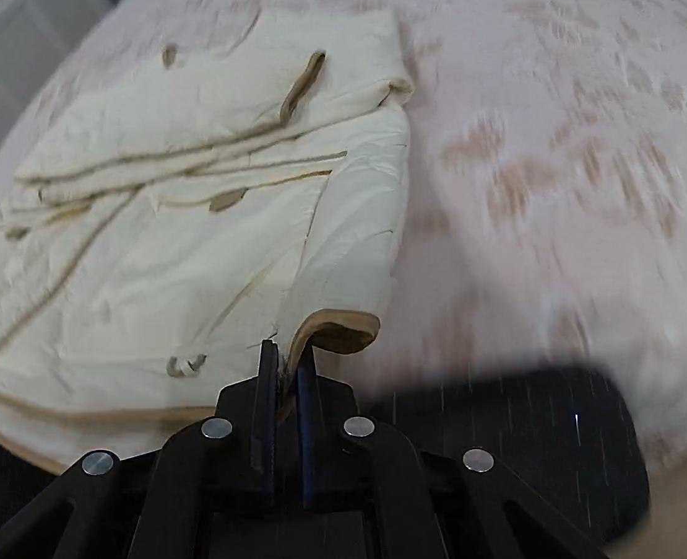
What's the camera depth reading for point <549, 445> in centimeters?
19.5

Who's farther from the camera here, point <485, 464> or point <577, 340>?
point <577, 340>

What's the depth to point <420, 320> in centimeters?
25.8

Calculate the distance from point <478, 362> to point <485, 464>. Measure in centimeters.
17.7

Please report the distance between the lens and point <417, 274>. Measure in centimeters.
26.9

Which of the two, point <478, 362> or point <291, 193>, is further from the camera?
point <291, 193>

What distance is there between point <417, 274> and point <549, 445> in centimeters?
14.9

